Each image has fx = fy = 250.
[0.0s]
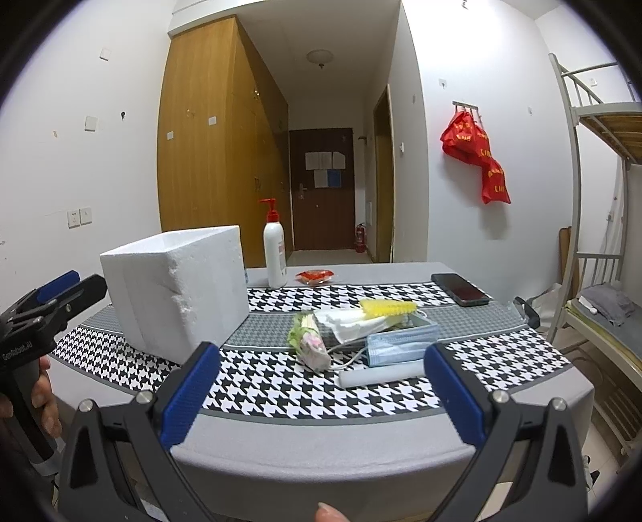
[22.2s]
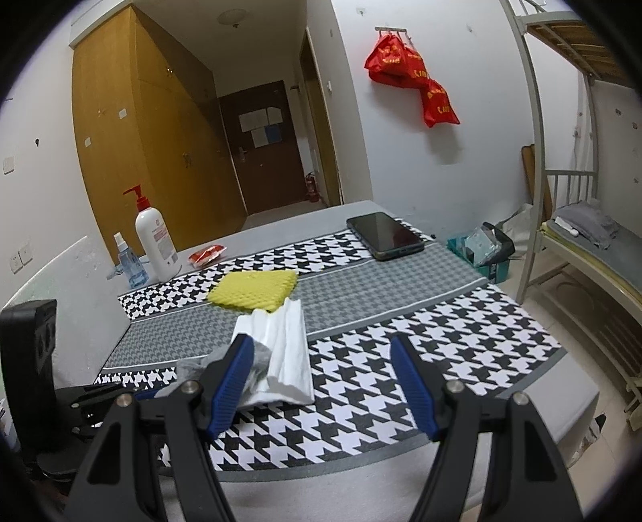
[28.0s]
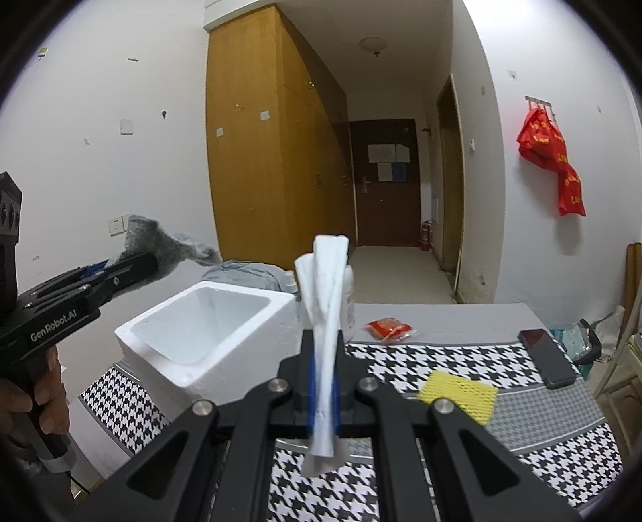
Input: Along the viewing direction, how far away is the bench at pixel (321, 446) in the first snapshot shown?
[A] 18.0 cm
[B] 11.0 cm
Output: A
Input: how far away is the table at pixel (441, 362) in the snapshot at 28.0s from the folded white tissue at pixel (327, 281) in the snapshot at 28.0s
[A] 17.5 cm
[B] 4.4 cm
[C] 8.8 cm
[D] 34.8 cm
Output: D
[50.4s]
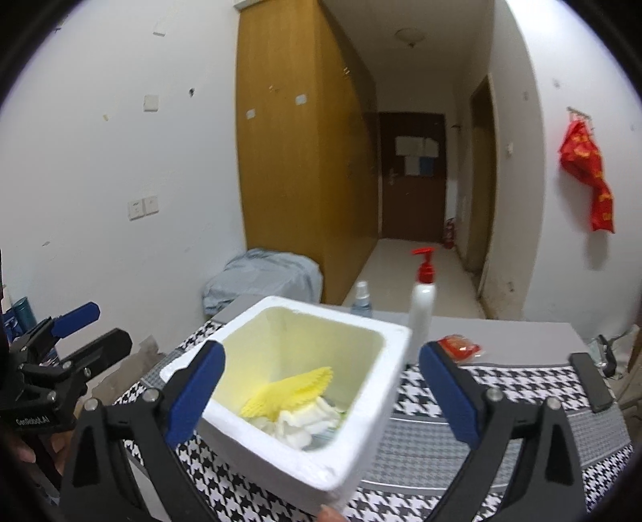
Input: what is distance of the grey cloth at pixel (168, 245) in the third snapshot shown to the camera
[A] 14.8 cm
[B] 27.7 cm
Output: A
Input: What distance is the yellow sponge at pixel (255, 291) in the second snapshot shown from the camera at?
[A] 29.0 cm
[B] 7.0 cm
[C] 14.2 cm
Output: A
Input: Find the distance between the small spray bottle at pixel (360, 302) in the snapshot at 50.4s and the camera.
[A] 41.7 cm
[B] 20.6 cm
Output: A
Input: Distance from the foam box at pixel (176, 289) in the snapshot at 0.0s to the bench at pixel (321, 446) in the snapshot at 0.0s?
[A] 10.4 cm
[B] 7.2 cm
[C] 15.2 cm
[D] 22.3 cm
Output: D
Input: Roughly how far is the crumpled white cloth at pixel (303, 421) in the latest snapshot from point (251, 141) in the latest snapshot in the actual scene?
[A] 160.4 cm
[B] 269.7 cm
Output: A
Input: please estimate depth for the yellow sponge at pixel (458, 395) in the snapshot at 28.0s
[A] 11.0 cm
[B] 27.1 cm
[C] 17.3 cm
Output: B
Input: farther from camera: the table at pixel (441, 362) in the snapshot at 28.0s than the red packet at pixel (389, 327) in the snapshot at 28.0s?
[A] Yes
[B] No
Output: B
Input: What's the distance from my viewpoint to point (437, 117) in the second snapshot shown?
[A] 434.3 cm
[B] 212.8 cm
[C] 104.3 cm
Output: C
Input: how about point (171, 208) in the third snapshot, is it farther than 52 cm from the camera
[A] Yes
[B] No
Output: A
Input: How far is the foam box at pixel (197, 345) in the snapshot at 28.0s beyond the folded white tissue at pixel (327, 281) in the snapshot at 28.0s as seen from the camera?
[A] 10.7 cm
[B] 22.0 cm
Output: B
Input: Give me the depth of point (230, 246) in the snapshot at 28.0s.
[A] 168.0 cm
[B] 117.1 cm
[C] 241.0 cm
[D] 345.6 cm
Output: A
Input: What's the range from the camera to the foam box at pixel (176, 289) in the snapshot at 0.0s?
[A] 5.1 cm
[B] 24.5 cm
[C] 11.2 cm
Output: B
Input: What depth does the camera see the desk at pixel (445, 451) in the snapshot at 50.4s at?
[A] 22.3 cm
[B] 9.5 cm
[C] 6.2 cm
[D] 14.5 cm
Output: A
